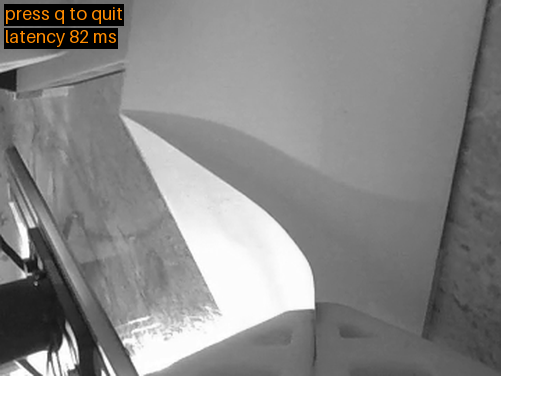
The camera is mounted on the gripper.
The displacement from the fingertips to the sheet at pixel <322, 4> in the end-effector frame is 2 mm to the right, 48 mm up and 40 mm forward.
